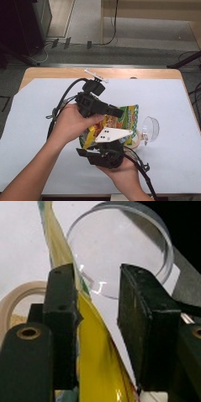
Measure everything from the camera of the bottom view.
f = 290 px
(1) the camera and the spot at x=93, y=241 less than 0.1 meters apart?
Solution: no
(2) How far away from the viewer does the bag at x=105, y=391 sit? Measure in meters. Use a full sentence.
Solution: From the lens, the bag at x=105, y=391 is about 0.087 meters away.
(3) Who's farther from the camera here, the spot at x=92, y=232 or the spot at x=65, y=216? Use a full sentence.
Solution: Checking the spot at x=92, y=232 against the spot at x=65, y=216, the farther from the camera turns out to be the spot at x=65, y=216.
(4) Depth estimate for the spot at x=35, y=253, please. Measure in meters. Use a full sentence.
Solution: The spot at x=35, y=253 appears at a camera distance of 0.344 meters.
